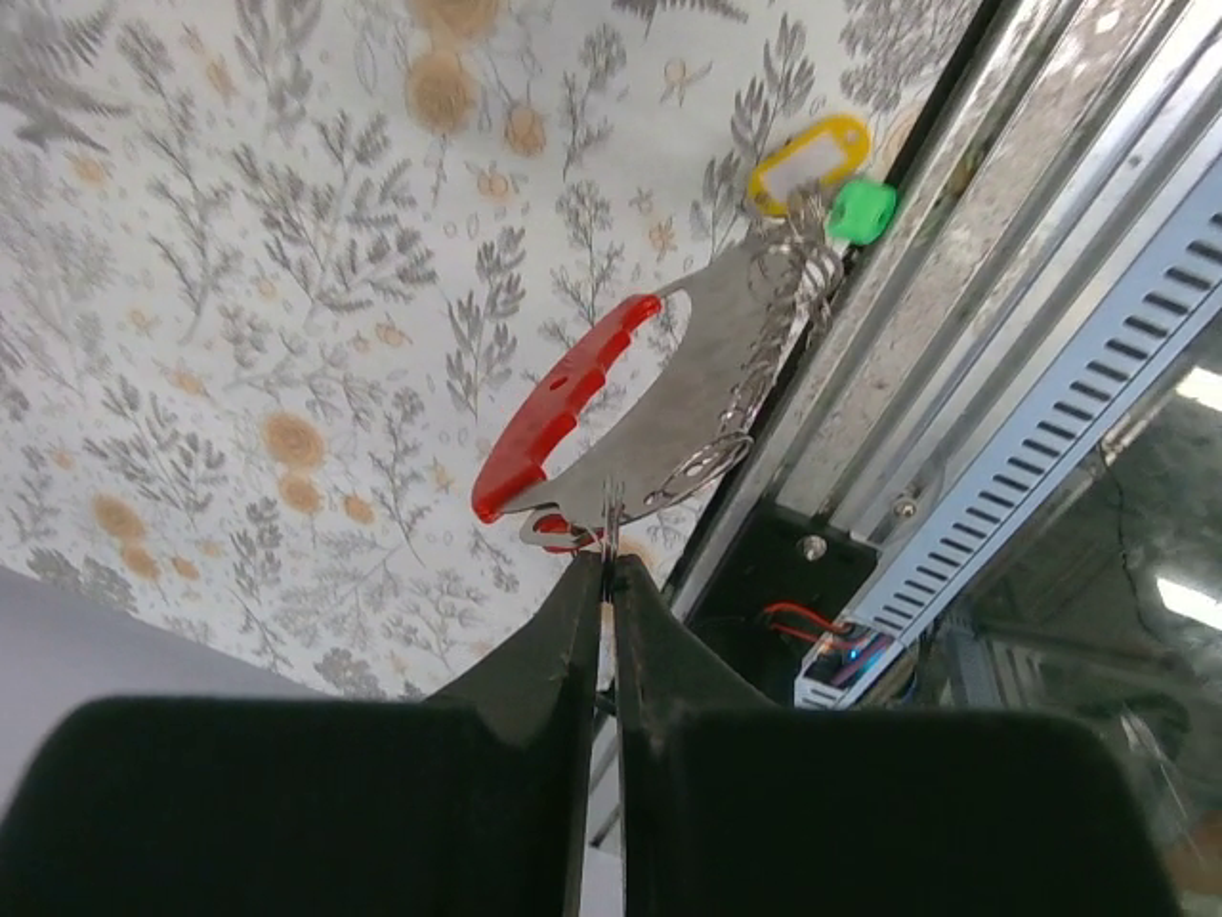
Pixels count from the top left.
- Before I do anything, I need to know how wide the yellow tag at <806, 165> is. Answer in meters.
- Approximately 0.025m.
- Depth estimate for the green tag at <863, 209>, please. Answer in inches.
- 11.0in or so.
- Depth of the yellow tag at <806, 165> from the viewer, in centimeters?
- The camera is 28.6cm from the yellow tag at <806, 165>.
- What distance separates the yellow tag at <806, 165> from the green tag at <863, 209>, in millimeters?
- The distance is about 29mm.
